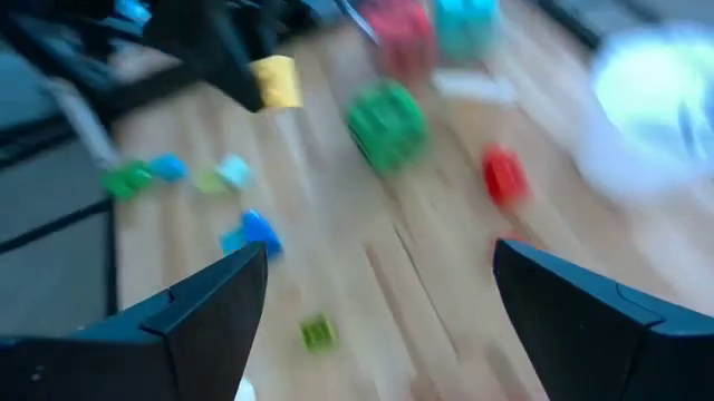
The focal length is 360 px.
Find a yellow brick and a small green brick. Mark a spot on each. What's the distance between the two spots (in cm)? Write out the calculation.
Yellow brick: at (273, 68), depth ≈ 22.6 cm
Small green brick: at (316, 328), depth ≈ 38.2 cm
Offset across the image ≈ 21.8 cm
Depth offset = 38.2 - 22.6 = 15.6 cm
Straight-line distance = √(offset across the image² + depth offset²) = √(21.8² + 15.6²) = 26.8 cm
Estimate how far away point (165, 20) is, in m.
0.20
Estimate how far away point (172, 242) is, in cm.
49.5
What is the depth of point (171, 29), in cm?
21.0
